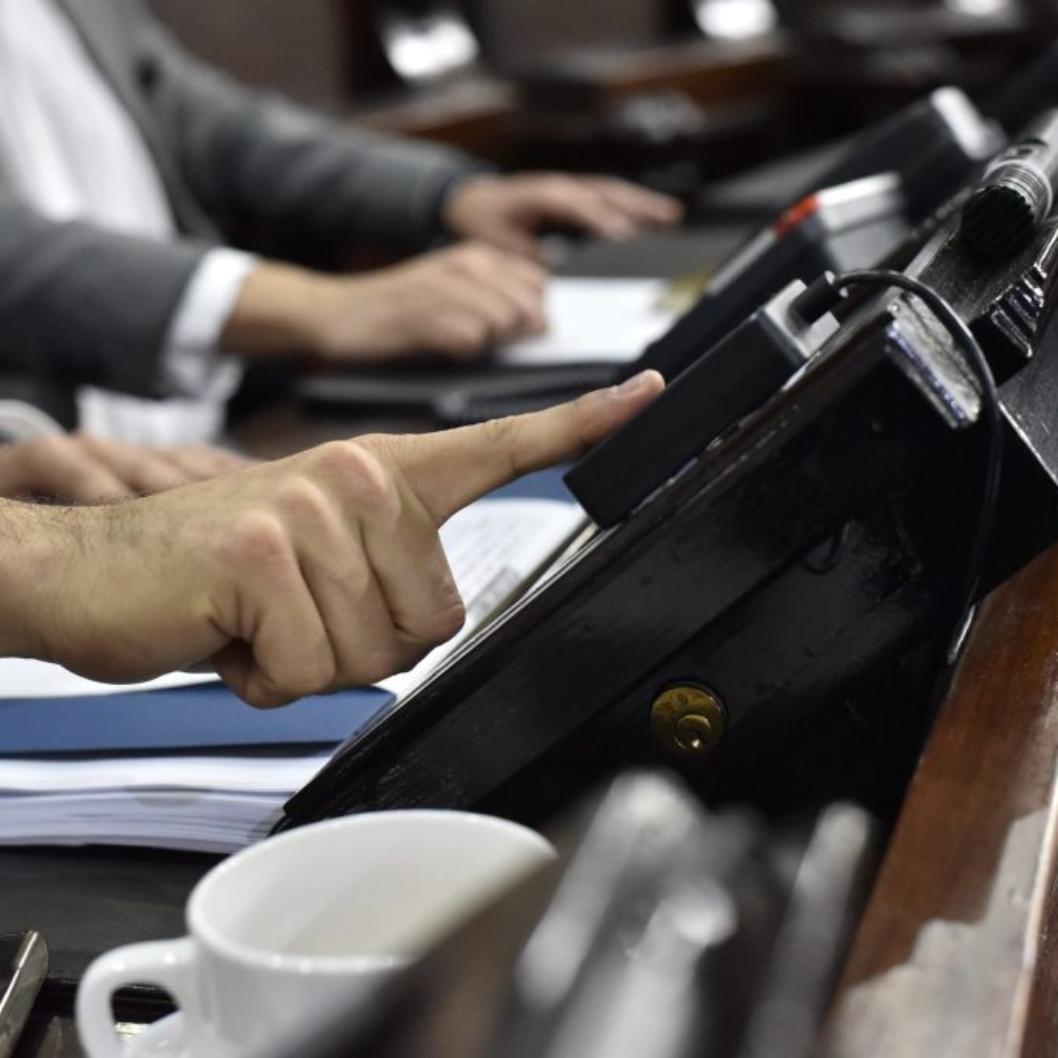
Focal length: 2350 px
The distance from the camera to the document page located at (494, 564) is 685 mm.
